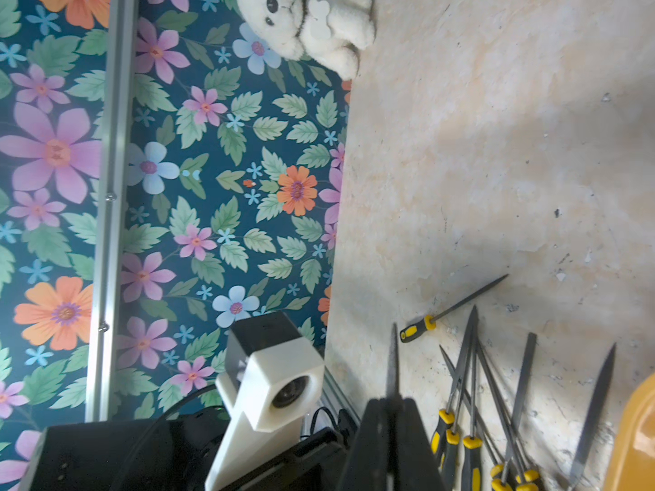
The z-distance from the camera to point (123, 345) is 0.634 m.
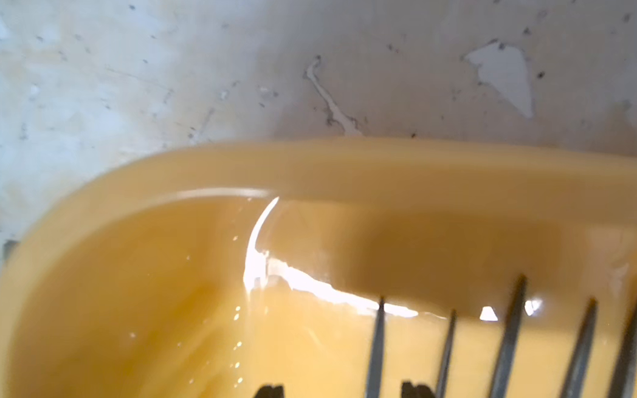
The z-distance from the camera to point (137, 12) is 0.113 m.
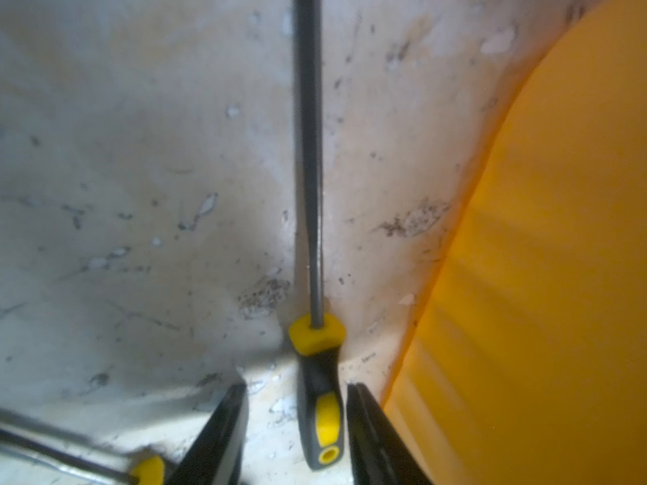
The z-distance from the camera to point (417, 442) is 0.068 m.
